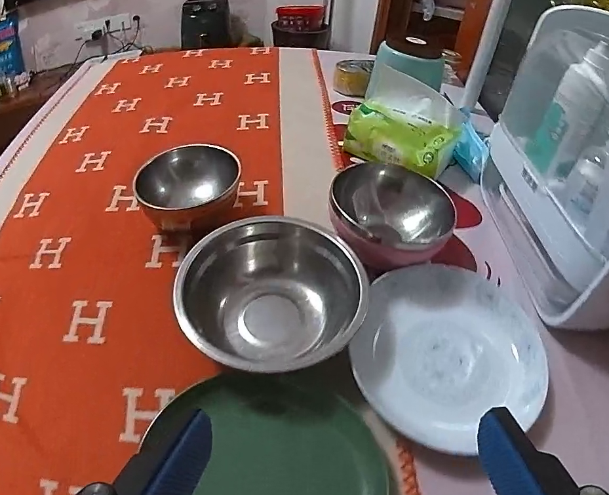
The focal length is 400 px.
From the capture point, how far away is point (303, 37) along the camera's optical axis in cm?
158.4

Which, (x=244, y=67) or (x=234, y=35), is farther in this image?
(x=234, y=35)

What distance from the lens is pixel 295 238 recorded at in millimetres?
359

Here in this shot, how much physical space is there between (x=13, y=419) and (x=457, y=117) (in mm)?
577

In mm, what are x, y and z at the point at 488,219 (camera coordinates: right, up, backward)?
(225, 40, -462)

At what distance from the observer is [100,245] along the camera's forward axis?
15.63 inches

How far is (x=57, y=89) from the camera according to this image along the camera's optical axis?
63.64 inches

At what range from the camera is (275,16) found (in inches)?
69.71

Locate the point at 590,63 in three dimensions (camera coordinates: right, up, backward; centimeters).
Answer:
(27.8, 20.2, -30.3)

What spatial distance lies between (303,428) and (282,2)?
1.968 meters

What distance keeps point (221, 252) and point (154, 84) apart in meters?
0.511

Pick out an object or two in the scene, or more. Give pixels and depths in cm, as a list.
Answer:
- large steel bowl (271,301): 35.3 cm
- green plate (276,491): 23.8 cm

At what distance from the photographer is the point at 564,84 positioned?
338 millimetres

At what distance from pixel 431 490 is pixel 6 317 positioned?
16.73 inches

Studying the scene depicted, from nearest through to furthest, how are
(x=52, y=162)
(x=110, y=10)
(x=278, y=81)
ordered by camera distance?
(x=52, y=162)
(x=278, y=81)
(x=110, y=10)

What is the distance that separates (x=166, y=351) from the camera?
0.317 meters

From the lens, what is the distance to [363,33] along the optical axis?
175.4 centimetres

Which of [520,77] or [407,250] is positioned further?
[520,77]
